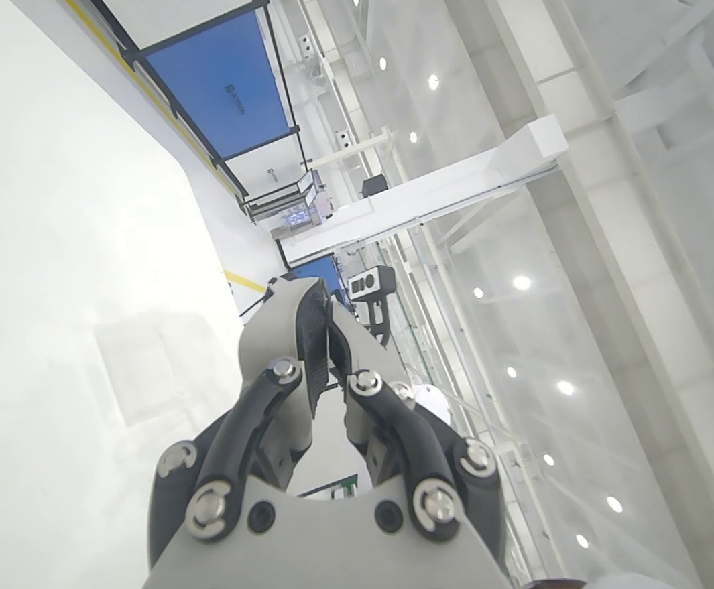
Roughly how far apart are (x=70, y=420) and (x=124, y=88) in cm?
253.6

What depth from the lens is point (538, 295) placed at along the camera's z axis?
3.581m

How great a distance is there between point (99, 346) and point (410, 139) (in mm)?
4903

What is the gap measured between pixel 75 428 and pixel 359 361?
0.790 ft

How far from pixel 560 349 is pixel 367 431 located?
13.289 feet

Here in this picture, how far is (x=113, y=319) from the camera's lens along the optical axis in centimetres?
27.7

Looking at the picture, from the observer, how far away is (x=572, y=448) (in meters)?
3.657

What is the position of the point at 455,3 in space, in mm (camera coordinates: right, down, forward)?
(997, -2990, 3268)

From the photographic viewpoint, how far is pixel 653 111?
7.517 ft

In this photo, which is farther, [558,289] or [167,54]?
[558,289]

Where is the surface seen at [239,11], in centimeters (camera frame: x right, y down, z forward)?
(-79.1, -191.0, 200.1)

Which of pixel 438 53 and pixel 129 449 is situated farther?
pixel 438 53

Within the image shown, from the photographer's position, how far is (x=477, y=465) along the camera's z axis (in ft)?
0.239

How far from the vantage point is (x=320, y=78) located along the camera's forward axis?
456.2 cm

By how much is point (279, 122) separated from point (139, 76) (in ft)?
4.106

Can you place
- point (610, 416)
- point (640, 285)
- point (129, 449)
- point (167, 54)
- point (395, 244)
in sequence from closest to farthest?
point (129, 449) < point (167, 54) < point (640, 285) < point (610, 416) < point (395, 244)

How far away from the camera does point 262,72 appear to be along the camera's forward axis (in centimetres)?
246.5

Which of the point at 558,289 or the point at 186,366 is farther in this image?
the point at 558,289

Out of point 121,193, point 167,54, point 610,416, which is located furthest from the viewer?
point 610,416

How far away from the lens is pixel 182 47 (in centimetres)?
205.0

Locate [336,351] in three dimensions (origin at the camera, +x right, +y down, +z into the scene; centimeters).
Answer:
(-0.8, 2.2, 11.4)

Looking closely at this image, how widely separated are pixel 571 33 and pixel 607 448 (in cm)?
374.1

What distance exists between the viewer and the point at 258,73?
2.462m
